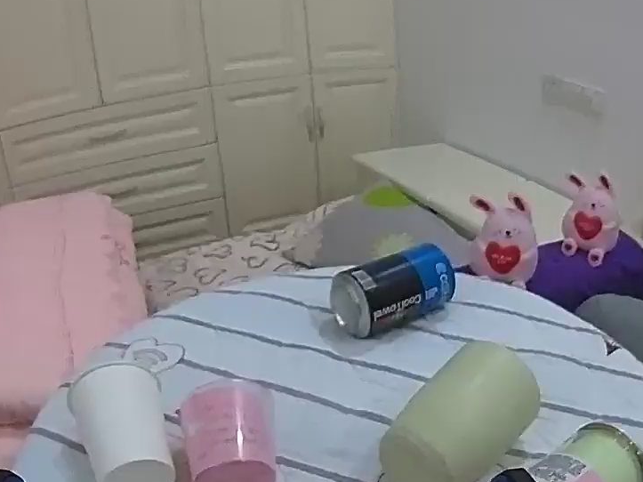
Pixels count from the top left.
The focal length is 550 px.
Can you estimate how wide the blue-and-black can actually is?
It measures about 6.5 centimetres.
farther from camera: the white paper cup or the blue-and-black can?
Farther: the blue-and-black can
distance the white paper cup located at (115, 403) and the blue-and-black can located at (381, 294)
My estimate is 24.9 centimetres.
